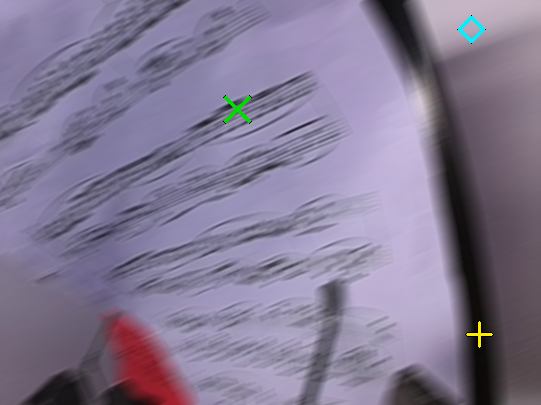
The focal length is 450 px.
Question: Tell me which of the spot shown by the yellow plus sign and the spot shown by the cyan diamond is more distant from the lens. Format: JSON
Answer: {"result": "spot shown by the cyan diamond"}

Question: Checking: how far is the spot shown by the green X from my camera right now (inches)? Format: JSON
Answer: {"result_in": 5.5}

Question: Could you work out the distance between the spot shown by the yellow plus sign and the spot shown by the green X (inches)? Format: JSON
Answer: {"result_in": 4.1}

